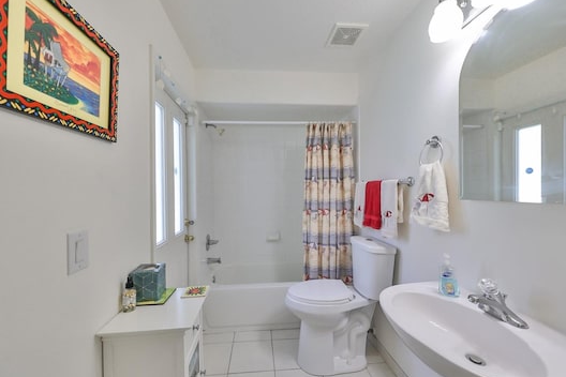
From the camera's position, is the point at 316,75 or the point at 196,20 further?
the point at 316,75

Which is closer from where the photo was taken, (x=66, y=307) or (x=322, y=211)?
(x=66, y=307)

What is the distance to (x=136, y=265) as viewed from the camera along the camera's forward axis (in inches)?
51.3

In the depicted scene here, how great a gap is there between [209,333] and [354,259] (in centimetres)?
140

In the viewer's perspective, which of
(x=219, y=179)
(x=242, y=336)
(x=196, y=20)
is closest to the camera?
(x=196, y=20)

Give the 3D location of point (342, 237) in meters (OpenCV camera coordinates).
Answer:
(0.58, 0.46, 2.52)

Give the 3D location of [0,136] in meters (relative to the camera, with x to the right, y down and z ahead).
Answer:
(-0.63, -0.12, 0.64)

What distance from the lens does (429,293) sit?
1.17 meters

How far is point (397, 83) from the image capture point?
1.77m

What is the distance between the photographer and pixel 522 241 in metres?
0.92

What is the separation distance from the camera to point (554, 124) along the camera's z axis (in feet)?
2.64

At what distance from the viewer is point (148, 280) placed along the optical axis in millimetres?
1244

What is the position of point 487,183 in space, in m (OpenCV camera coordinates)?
(0.87, -0.02, 1.07)

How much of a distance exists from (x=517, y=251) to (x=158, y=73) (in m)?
1.94

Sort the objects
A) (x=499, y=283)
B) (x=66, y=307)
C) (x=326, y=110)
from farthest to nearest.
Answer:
(x=326, y=110) → (x=499, y=283) → (x=66, y=307)

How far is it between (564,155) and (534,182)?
0.13 m

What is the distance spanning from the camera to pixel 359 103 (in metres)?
2.48

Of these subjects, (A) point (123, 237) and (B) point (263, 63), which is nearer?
(A) point (123, 237)

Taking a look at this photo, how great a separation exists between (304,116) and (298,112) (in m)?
0.14

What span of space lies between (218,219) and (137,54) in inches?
89.7

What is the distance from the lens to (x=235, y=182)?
3.35 metres

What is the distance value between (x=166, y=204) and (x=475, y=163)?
5.99 feet

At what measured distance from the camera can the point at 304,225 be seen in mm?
2573
